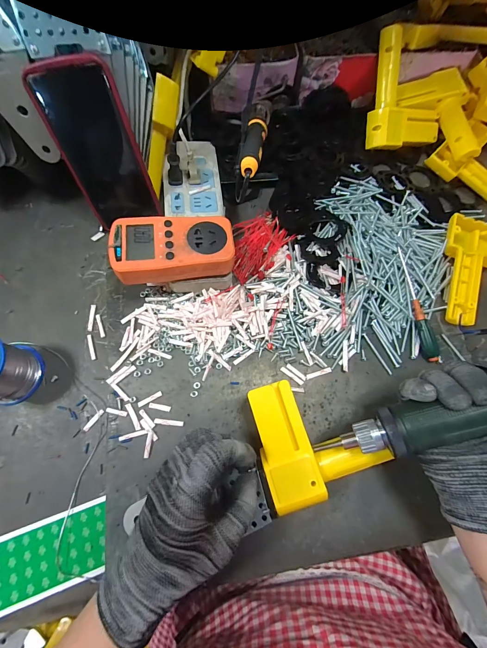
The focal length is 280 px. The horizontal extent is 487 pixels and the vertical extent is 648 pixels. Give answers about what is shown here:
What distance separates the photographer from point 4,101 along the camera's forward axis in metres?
0.285

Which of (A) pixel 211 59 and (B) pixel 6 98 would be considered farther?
(A) pixel 211 59

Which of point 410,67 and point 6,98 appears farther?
point 410,67

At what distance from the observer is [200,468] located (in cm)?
20.5

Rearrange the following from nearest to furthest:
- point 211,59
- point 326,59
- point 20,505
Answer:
point 20,505
point 211,59
point 326,59

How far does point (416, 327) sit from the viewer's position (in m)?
0.348

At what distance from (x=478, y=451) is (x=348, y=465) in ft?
0.332

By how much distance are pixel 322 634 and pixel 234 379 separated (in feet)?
0.708

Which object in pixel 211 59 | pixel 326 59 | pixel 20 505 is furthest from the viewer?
pixel 326 59

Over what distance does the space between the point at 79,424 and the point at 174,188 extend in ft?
1.014

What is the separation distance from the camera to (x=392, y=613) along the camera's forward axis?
0.844 feet

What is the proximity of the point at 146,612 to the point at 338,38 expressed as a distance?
2.528 ft

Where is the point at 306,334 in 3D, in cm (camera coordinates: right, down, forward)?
(7.6, 1.3, 34.2)

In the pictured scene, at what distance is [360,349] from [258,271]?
160 mm

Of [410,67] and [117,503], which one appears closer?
[117,503]

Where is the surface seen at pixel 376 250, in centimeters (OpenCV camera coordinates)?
(17.6, -9.7, 37.2)

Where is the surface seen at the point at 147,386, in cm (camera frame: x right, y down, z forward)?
(-10.8, 7.1, 31.7)

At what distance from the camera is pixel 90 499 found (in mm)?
280

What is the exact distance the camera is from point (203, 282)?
32.8cm

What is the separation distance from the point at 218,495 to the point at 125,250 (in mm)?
260

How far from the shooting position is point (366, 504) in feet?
0.965

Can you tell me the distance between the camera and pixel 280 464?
0.252 m

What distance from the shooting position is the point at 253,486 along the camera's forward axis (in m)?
0.242
